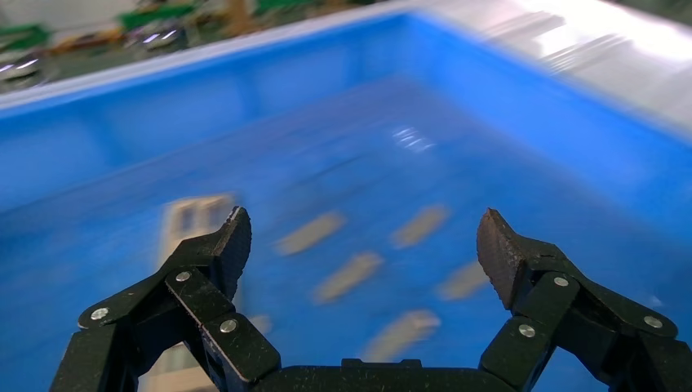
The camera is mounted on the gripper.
Operator: So is the point at <70, 226> further from the camera than 10 cm, would you say?
Robot: Yep.
Operator: How far does the camera sit from the point at <299, 216>? A rough figure will do.
Robot: 28 cm.
Operator: Does the point at <23, 176> lie beyond 10 cm of the camera?
Robot: Yep.
Operator: Report the depth value at the point at <657, 86>. A rough figure will do.
Robot: 43 cm.
Operator: Camera distance of the point at <125, 299>? A rough figure will do.
Robot: 10 cm.
Operator: How far into the scene is the point at <528, 189>, counting from the camera? A rough figure will do.
Robot: 30 cm.
Operator: Work out how far the point at <125, 299> is from the point at <116, 249>. A rough figure will do.
Robot: 19 cm.
Operator: How far into the scene is the point at <116, 249>, counting from the camera? A rough figure will do.
Robot: 26 cm.
